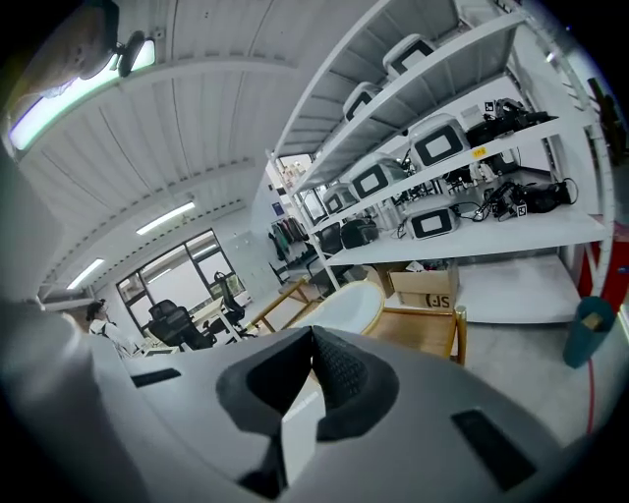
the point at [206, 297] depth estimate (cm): 375
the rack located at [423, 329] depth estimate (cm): 30
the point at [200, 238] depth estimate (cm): 380
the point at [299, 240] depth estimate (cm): 467
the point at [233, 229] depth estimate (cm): 411
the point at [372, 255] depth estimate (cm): 109
